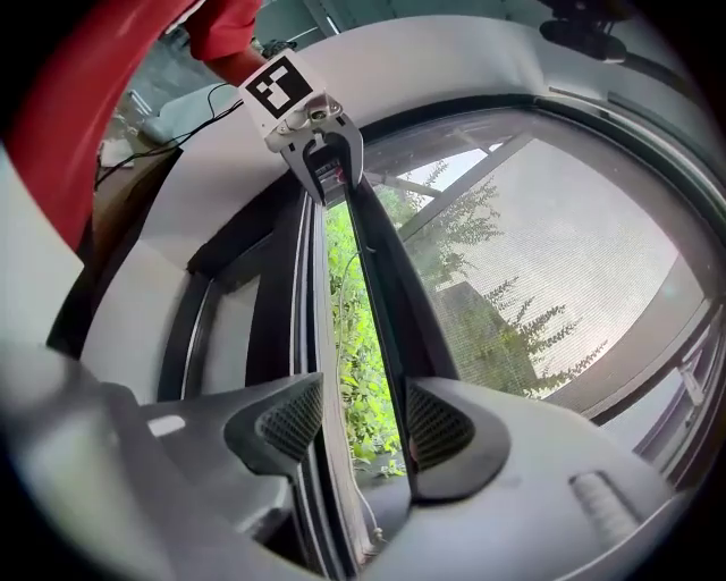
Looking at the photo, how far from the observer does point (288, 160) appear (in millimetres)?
179

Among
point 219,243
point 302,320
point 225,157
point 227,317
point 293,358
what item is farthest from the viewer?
point 227,317

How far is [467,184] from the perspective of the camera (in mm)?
431

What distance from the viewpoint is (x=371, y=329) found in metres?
0.649

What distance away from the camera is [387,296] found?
0.399 feet

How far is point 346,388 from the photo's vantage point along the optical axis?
1.399 ft

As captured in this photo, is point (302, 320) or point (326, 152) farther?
point (326, 152)

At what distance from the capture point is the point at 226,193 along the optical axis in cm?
38.0

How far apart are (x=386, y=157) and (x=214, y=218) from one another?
54.5 centimetres

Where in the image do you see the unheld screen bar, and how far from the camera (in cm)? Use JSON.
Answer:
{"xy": [386, 283], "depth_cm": 12.6}

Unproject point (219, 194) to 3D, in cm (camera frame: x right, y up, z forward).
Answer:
(-40.8, 28.2, 37.6)

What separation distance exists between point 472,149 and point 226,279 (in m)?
1.040

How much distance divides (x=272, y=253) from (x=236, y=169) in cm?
32.8

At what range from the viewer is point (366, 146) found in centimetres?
33.3

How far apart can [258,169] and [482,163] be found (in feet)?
2.110

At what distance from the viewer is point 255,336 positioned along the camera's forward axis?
7.19 inches

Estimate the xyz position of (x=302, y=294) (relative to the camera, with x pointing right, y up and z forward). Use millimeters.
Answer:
(-63, -3, 180)
